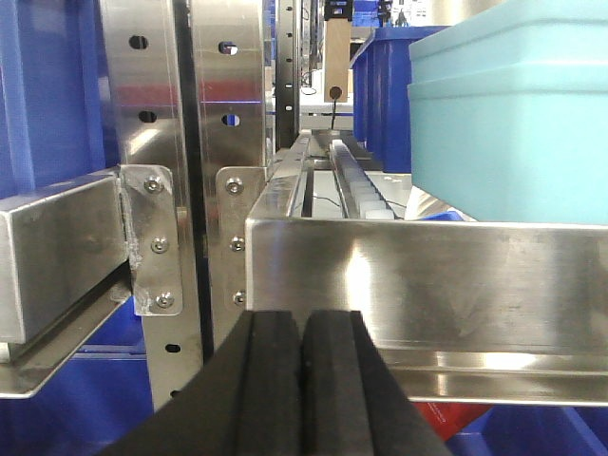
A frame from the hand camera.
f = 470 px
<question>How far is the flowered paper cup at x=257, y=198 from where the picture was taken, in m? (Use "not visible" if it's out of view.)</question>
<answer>not visible</answer>
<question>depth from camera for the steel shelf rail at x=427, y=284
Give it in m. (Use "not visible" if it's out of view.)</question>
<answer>0.230</answer>
